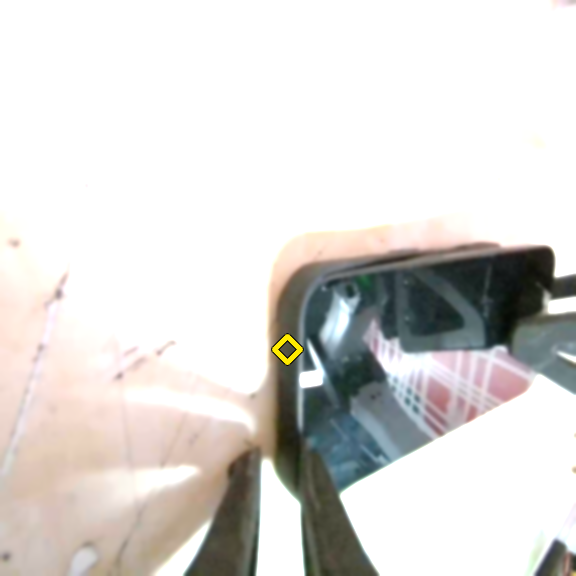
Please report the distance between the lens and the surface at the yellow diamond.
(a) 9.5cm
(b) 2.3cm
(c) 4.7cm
(a)
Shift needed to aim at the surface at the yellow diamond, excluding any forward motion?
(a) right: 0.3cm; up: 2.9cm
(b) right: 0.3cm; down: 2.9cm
(a)
